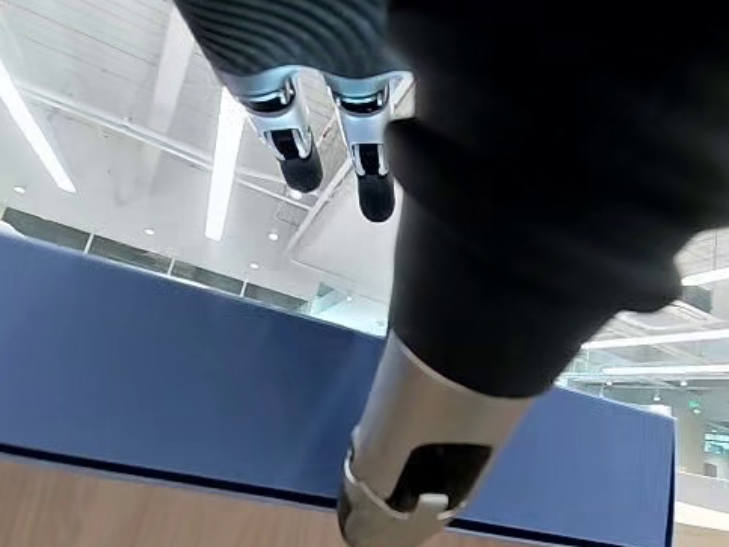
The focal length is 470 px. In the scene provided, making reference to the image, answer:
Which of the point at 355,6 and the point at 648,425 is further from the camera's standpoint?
the point at 648,425

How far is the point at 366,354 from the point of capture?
0.347 ft

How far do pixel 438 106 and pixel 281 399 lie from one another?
0.070 m

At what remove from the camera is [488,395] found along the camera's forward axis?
6.2cm

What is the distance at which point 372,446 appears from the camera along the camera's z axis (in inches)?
3.03

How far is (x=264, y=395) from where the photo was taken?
0.330 feet

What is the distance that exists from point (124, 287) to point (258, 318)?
0.033 metres

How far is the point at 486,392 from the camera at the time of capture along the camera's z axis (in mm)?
61

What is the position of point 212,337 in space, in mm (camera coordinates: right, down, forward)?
(-35, 15, 111)

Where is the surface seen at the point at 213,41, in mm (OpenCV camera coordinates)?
(-24, -38, 85)

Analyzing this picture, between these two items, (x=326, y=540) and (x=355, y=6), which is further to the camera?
(x=326, y=540)

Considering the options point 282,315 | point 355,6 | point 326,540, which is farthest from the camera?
point 326,540

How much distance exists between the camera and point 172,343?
0.113 meters

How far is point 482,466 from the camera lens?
0.072 meters

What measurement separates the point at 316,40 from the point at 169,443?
0.089 meters

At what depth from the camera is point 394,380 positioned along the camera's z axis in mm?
70

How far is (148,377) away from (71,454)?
2.2cm

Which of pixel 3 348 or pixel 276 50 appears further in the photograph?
pixel 3 348

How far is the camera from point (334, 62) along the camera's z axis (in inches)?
3.40

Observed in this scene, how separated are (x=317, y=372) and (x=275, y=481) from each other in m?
0.025

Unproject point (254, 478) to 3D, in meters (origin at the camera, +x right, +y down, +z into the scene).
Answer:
(-0.023, 0.044, 0.100)

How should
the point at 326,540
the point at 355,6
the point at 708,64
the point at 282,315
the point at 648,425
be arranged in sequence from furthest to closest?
the point at 326,540
the point at 648,425
the point at 282,315
the point at 355,6
the point at 708,64
